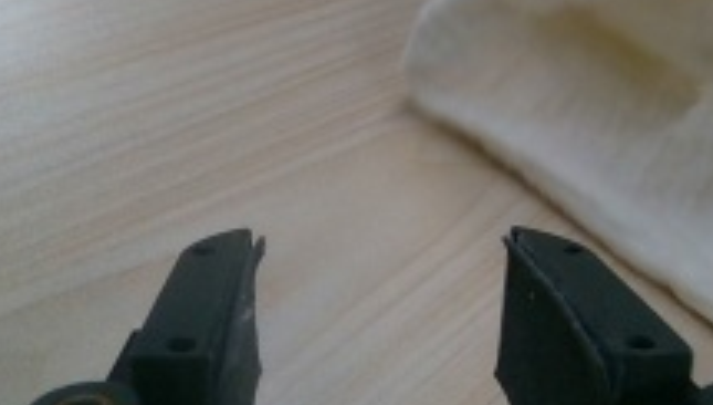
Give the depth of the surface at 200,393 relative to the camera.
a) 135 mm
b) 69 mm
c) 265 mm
b)

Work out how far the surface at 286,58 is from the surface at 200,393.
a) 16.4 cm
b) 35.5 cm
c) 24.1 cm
a)

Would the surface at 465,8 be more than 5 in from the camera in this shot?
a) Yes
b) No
a)

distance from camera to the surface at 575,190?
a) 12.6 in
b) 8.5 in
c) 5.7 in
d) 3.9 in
b)

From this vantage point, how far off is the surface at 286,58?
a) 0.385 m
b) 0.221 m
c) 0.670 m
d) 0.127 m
b)

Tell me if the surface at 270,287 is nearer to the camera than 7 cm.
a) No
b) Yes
a)

